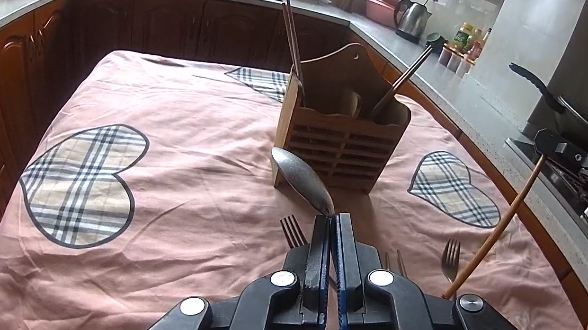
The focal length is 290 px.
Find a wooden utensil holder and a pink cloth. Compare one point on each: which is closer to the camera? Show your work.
Wooden utensil holder: at (349, 151), depth ~ 36.2 cm
Pink cloth: at (204, 181), depth ~ 32.9 cm
Comparison: 32.9 < 36.2
Closer to the camera: pink cloth
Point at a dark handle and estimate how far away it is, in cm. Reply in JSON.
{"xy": [556, 107], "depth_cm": 60.8}
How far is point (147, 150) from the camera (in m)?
0.331
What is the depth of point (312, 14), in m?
1.317
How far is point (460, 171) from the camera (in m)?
0.540
